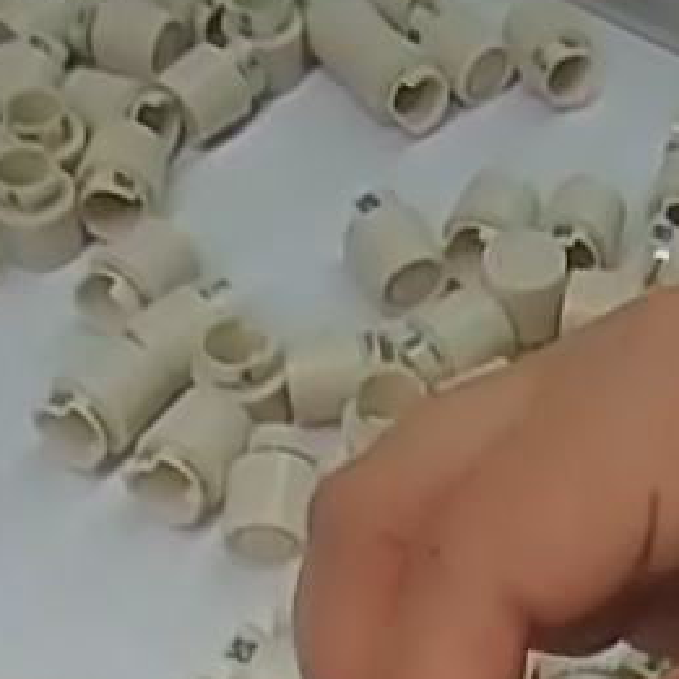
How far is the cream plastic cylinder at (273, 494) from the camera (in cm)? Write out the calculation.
Endpoints: (288, 425), (251, 561)
Real size ≈ 3.1 cm
Size in the image = √((288 − 251)² + (561 − 425)²) = 141 px
Focal length ≈ 1580 px
Depth = focal length × real size / size in the image = 1580 × 3.1 / 141 = 34.7 cm
